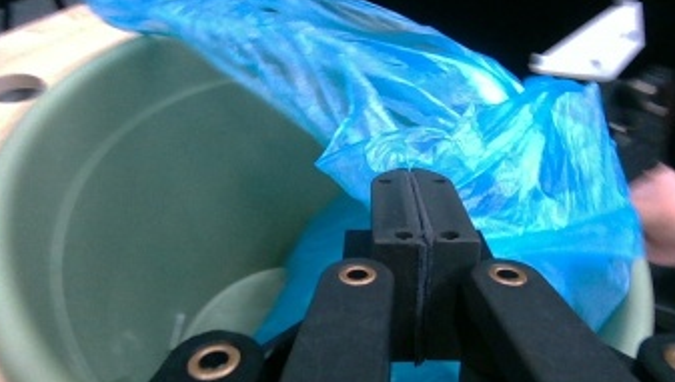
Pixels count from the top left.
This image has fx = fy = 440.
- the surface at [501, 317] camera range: 6 centimeters
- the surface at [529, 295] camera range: 7 centimeters
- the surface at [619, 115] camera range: 26 centimeters
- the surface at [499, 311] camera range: 6 centimeters
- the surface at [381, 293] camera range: 7 centimeters
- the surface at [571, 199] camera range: 15 centimeters
